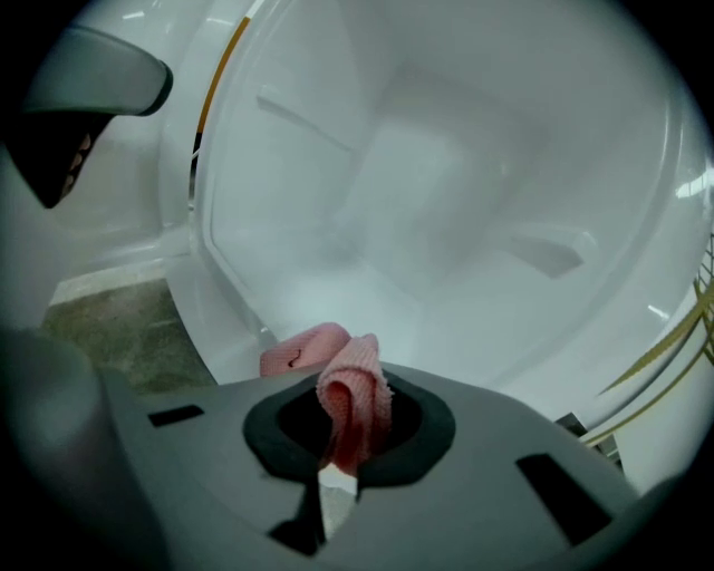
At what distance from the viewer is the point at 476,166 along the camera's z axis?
13.3cm

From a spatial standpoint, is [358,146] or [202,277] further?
[358,146]

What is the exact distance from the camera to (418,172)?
0.166 meters

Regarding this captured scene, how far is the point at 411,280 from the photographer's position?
21.1 cm

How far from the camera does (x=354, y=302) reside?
7.27 inches

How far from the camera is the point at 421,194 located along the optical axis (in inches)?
6.81

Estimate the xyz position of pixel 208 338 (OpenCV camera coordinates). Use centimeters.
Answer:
(-12.6, 4.8, 11.1)

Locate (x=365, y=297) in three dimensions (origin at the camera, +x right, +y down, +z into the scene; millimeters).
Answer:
(10, 18, 196)

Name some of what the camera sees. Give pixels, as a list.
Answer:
- pink cloth (349,384)

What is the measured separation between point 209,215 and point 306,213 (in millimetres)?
118

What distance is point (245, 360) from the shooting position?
11.7 centimetres

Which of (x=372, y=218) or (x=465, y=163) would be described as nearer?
(x=465, y=163)

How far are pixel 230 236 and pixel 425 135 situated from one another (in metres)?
0.242

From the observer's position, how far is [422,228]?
18.5cm

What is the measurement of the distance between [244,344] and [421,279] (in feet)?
0.662

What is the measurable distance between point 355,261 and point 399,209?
8.9 cm

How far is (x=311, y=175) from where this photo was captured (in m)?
0.176

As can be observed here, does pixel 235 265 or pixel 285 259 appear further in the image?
pixel 285 259
